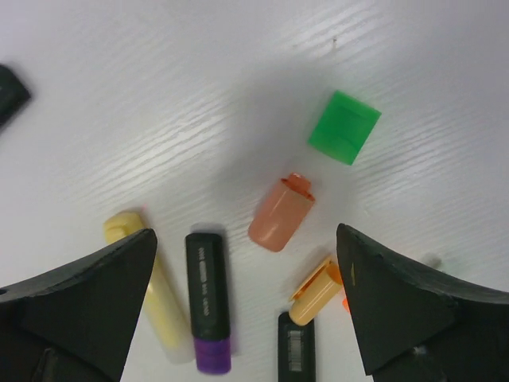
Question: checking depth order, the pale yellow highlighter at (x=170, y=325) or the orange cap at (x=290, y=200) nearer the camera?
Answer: orange cap

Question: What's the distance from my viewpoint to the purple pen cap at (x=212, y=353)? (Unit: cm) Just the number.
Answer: 21

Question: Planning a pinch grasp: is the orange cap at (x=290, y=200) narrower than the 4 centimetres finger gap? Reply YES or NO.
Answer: YES

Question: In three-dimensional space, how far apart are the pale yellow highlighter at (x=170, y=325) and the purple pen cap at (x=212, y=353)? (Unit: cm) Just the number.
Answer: 3

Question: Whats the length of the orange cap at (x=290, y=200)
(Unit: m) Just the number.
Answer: 0.04

